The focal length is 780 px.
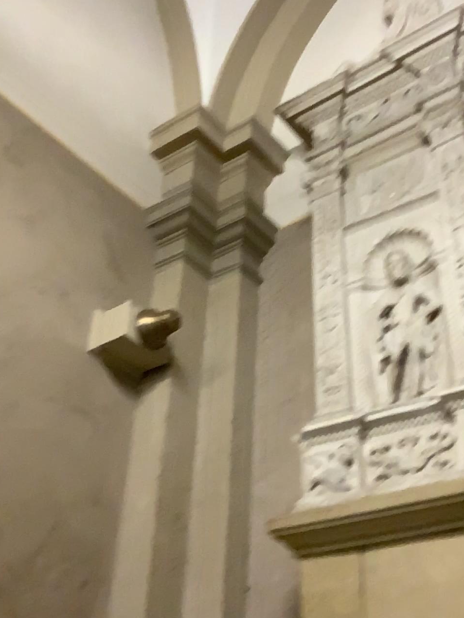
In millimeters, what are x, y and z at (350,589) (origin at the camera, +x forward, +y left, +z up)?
(2382, -358, -851)

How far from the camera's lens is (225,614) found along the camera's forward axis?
110 inches

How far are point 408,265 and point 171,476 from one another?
1218 mm

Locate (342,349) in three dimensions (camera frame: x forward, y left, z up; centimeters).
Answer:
(293, -41, -15)

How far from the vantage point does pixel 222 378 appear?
132 inches

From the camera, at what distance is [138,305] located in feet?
11.3

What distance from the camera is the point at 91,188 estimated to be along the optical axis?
11.5 feet

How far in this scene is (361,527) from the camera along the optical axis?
2.41 metres

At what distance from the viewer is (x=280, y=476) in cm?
309

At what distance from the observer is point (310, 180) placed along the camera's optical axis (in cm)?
357

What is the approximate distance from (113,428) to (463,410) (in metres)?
1.39

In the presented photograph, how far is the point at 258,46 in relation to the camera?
14.4ft

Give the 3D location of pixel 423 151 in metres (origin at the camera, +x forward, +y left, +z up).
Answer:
(3.21, -0.79, 0.65)

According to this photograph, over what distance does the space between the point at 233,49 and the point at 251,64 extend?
0.13m

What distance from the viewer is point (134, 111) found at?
3.99 meters

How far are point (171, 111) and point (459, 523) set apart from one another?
277 centimetres

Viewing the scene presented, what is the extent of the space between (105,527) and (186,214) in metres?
1.56

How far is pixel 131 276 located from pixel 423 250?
51.3 inches
